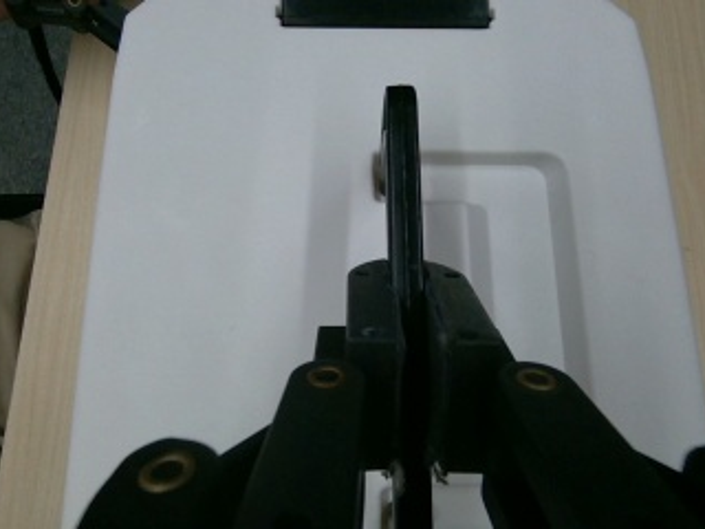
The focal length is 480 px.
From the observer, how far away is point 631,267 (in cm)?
14.3

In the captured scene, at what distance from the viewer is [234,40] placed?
15.2cm

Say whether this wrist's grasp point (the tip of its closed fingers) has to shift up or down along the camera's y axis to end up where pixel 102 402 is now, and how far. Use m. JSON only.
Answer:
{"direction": "down", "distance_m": 0.022}

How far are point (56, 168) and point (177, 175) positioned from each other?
213 mm

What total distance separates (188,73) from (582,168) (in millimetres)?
124

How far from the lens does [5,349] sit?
1.131ft

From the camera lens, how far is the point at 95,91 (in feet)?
1.006

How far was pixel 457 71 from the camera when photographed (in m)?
0.154

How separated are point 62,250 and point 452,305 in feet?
0.905

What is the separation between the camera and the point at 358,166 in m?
0.140

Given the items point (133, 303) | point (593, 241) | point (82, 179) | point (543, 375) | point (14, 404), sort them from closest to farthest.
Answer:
point (543, 375), point (133, 303), point (593, 241), point (14, 404), point (82, 179)

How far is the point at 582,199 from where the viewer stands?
14.1 centimetres

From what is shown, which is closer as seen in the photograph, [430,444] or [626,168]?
[430,444]

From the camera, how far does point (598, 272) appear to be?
0.467 feet

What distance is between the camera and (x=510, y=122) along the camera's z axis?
0.486ft

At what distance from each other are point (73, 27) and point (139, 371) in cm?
18.7

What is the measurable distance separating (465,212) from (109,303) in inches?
3.92

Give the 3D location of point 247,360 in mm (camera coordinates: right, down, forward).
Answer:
(-25, 23, 115)

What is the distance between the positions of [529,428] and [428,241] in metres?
0.082

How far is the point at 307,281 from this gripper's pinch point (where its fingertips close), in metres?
0.024

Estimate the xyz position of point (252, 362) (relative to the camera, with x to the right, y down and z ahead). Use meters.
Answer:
(-0.024, 0.023, 0.114)

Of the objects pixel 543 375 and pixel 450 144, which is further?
pixel 450 144

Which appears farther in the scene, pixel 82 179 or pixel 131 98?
pixel 82 179

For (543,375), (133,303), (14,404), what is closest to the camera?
(543,375)

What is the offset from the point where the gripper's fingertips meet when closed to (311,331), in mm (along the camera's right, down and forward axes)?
(-19, 8, 7)

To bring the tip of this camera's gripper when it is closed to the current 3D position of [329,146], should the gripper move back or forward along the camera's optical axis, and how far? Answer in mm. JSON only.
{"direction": "forward", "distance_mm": 29}

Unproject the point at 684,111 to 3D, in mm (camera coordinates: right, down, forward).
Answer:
(218, -101, 311)
